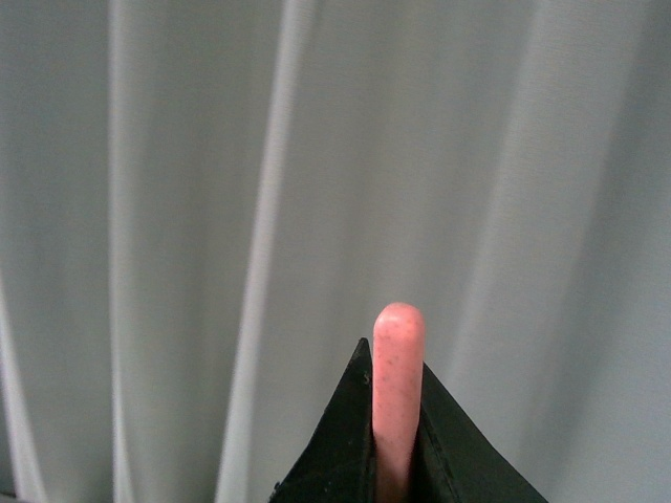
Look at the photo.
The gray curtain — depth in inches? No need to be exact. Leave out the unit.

15

